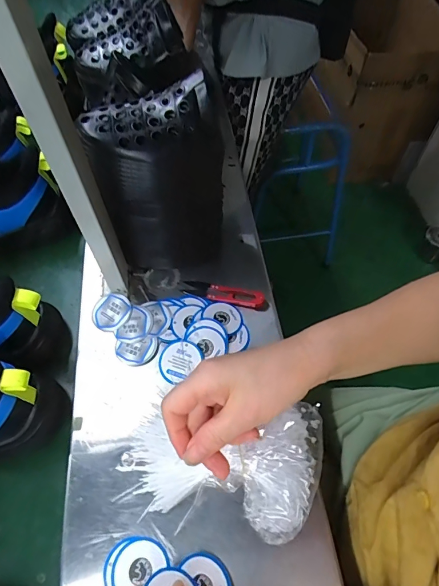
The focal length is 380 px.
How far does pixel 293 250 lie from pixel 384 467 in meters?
1.083

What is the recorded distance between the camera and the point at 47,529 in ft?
1.221

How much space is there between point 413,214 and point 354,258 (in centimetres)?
46.7

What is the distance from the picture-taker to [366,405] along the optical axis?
1.708ft

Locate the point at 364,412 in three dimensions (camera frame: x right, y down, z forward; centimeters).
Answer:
(19.3, 15.9, 50.3)

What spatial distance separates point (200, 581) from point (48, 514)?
0.566ft

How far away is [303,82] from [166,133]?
569mm

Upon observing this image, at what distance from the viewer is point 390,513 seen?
0.356 meters

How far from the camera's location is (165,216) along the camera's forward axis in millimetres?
437

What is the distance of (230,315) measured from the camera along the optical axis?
0.453 m

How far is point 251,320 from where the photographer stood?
45.5 cm

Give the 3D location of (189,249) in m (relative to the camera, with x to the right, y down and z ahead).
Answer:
(-0.038, -0.055, 0.481)

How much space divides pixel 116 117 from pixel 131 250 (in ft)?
0.510

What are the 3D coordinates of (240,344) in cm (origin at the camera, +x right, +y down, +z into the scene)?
(2.5, 5.9, 43.3)

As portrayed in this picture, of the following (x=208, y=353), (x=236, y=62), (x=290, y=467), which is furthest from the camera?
(x=236, y=62)

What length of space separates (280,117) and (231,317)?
0.544 metres

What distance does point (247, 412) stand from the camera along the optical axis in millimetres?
265

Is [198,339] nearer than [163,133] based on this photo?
No

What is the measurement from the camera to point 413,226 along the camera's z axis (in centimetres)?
158.7

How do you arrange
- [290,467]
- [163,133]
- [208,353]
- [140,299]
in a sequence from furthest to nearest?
[140,299] → [208,353] → [163,133] → [290,467]

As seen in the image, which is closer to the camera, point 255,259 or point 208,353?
point 208,353

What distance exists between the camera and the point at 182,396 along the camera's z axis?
276 millimetres

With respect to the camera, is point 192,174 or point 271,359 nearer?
point 271,359
